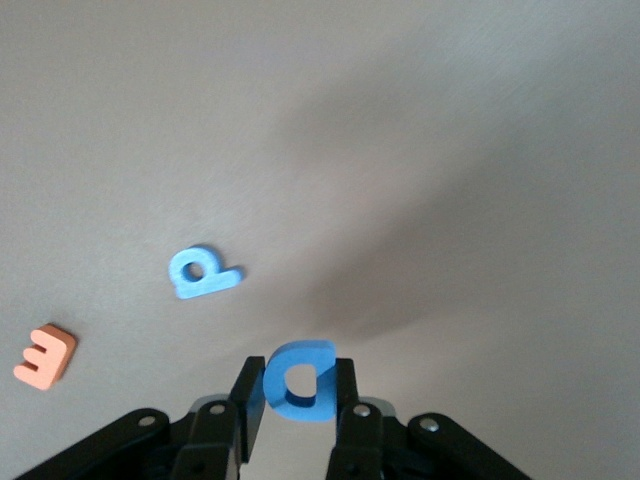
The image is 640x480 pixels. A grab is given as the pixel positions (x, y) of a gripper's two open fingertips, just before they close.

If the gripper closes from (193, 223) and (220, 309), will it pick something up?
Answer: Yes

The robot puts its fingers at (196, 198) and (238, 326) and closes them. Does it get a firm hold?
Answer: Yes

